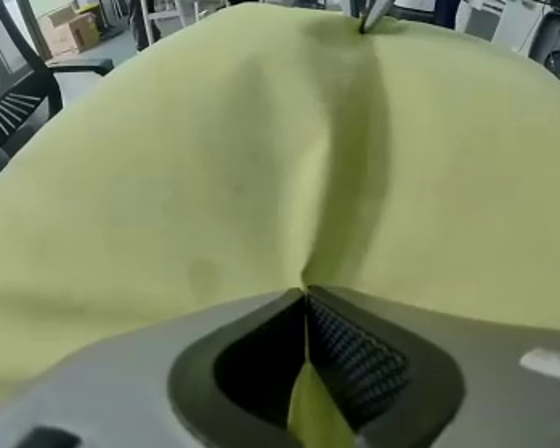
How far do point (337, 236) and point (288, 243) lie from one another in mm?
29

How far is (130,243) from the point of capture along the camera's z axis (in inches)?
6.01

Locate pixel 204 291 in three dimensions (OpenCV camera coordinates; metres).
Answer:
(-0.045, 0.041, 0.145)

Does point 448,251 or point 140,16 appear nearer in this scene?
point 448,251

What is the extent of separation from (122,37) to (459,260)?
4283 mm

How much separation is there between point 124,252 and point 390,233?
17.2 cm

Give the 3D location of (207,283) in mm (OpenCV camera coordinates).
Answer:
(-43, 36, 146)

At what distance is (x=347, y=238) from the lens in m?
0.143

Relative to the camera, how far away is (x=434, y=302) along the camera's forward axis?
0.131 m

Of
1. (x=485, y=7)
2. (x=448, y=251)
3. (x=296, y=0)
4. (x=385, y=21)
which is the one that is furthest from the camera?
(x=485, y=7)

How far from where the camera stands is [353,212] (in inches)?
5.72

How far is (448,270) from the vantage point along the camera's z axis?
132 mm

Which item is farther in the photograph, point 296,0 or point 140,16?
point 140,16

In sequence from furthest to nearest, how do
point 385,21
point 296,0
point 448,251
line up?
point 296,0 → point 385,21 → point 448,251

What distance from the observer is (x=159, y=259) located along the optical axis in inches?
5.90

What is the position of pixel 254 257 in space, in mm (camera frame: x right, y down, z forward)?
(-15, 20, 146)

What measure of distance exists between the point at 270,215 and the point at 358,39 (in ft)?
1.051

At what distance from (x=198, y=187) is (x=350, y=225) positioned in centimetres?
9.9

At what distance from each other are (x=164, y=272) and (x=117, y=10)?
4.890m

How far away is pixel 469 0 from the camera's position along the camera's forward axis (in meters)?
1.286

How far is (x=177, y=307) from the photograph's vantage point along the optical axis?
0.146 meters

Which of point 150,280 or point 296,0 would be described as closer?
point 150,280

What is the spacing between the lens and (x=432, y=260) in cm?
13.5
